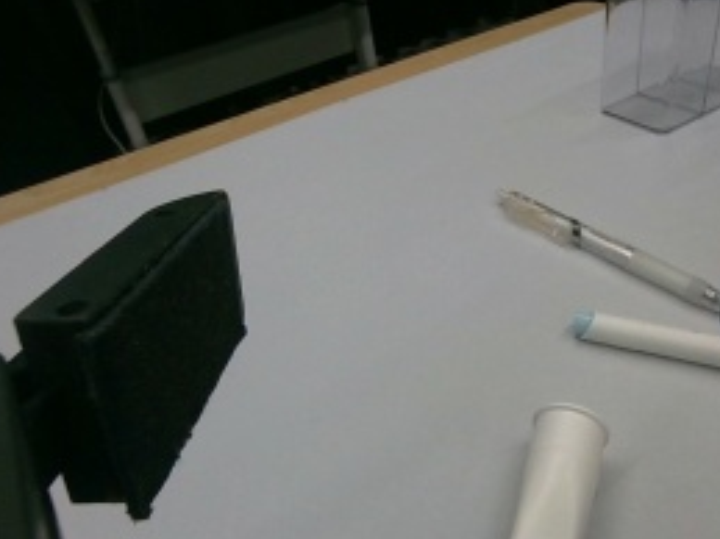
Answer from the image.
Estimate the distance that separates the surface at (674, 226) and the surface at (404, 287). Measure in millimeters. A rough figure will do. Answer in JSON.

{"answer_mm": 150}

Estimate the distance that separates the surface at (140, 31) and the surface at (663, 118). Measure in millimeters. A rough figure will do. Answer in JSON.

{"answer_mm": 1845}

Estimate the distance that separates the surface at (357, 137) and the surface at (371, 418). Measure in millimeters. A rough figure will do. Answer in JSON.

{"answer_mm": 269}

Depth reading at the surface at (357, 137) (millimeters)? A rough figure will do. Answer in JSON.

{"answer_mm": 464}

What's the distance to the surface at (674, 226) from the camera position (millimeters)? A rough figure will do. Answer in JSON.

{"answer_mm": 307}

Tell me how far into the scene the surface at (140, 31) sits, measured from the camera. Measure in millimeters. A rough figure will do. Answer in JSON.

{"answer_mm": 1904}

